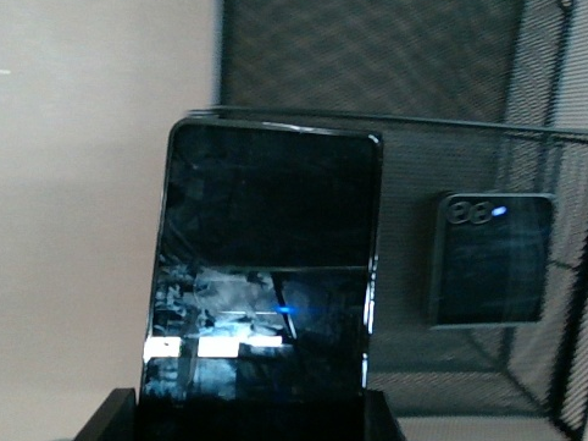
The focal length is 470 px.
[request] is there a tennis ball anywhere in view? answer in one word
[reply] no
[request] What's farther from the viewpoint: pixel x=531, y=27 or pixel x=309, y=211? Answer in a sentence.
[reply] Pixel x=531, y=27 lies farther out.
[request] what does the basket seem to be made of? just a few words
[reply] black metal mesh
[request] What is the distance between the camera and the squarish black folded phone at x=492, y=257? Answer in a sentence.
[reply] I'd estimate 28 centimeters.
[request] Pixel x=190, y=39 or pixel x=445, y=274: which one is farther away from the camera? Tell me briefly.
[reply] Pixel x=190, y=39, by depth.
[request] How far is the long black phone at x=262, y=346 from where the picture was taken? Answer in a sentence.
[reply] The long black phone at x=262, y=346 sits about 15 centimeters away.
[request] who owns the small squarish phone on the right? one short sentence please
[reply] i can't tell who owns it from the photo.
